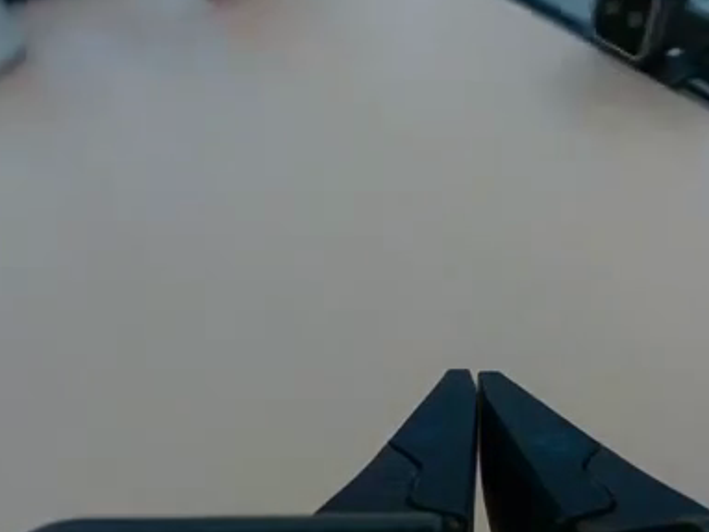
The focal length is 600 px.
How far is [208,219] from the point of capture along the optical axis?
35.0 centimetres

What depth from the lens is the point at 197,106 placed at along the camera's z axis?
1.392 ft

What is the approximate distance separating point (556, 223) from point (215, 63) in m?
0.280

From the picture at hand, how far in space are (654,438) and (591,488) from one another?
198 millimetres

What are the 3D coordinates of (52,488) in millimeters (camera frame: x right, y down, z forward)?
(-127, 94, 263)

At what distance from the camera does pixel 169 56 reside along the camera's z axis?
1.556 feet

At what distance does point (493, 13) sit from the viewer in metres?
0.451

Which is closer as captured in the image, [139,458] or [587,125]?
[139,458]

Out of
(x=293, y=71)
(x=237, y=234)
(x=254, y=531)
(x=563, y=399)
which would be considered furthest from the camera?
(x=293, y=71)

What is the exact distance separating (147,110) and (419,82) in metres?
0.187

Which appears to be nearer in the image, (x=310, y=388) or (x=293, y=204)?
(x=310, y=388)

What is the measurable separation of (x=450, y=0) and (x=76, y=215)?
1.022 ft

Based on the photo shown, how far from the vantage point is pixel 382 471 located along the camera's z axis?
68mm

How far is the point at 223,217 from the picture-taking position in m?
0.350

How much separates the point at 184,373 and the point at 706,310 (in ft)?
0.807

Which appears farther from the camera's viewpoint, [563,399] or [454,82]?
[454,82]

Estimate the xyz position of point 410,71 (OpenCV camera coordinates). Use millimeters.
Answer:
(39, -133, 415)

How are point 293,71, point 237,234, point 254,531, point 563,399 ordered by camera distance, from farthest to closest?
1. point 293,71
2. point 237,234
3. point 563,399
4. point 254,531

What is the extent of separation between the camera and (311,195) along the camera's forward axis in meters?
0.351

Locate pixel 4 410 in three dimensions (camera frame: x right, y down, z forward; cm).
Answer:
(-16.0, 6.7, 29.0)

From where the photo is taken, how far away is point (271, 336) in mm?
295

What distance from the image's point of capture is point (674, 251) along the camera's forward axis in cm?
29.0

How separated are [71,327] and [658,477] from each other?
0.281 metres
